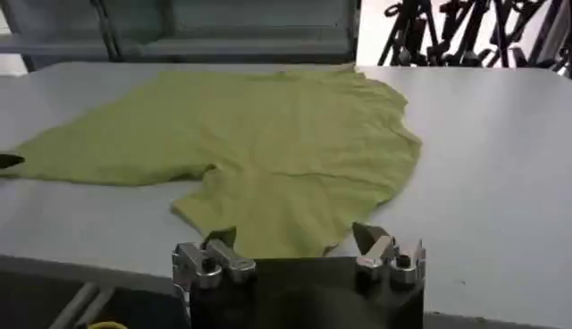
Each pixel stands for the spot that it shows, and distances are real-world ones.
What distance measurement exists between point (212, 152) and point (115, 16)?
3.714 feet

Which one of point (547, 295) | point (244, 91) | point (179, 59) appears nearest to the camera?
point (547, 295)

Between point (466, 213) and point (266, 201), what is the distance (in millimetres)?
186

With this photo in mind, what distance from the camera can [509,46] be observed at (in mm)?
1299

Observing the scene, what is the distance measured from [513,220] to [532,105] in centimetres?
31.0

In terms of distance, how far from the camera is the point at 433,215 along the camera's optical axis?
0.27 meters

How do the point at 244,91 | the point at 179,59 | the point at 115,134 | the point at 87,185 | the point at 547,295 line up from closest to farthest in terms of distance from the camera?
the point at 547,295 → the point at 87,185 → the point at 115,134 → the point at 244,91 → the point at 179,59

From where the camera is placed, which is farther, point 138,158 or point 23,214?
point 138,158

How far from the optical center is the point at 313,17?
142.2 cm

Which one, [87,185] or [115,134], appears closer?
[87,185]

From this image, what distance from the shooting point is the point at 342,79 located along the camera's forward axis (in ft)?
1.95

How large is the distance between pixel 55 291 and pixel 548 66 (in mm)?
2011

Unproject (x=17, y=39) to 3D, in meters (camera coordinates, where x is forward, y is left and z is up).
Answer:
(1.467, 1.358, 0.649)

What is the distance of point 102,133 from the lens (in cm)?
42.6

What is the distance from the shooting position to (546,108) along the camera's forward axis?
0.45 m

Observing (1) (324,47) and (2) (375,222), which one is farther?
(1) (324,47)

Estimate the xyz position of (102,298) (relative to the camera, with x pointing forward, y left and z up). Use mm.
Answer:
(985, 630, -429)

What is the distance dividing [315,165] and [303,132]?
0.09m

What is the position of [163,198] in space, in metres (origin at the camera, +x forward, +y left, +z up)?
(0.304, 0.130, -0.030)

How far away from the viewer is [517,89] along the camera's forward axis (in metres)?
0.52

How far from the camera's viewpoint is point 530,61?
47.82 inches

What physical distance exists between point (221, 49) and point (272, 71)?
0.67 meters

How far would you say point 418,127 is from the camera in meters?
0.42
